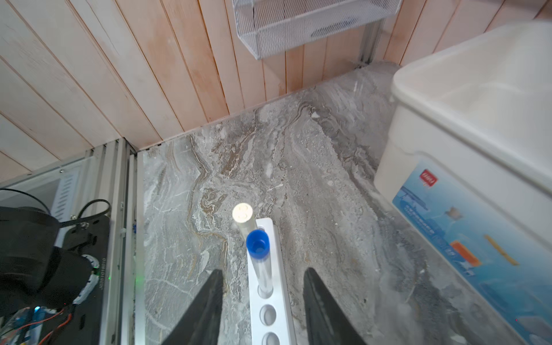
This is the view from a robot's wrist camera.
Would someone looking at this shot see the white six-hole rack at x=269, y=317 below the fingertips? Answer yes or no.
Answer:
yes
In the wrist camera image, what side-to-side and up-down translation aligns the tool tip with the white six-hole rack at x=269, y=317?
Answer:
0.3 inches right; 5.1 inches down
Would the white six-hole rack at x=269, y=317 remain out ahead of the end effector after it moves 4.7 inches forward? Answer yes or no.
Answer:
no
